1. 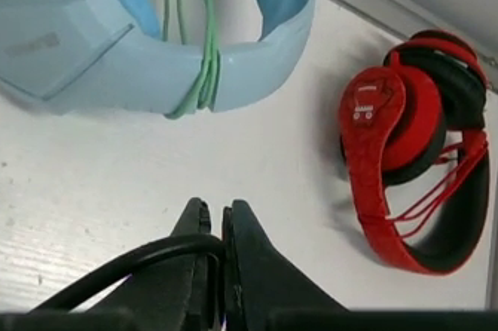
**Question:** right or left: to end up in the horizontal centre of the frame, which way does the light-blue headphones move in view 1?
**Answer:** Right.

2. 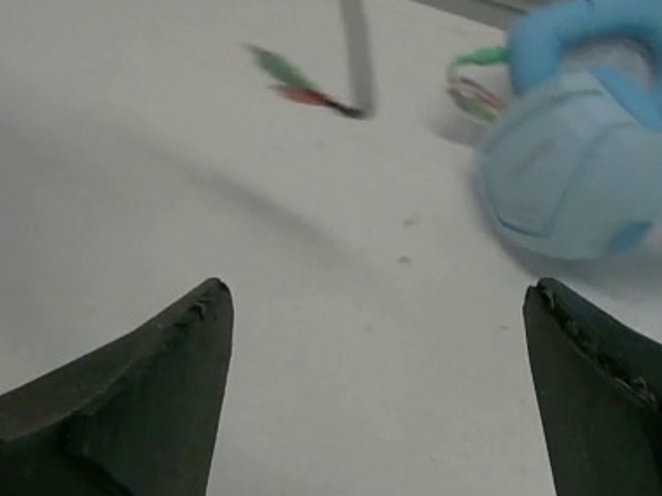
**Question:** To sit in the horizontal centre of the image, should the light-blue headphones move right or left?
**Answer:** Left.

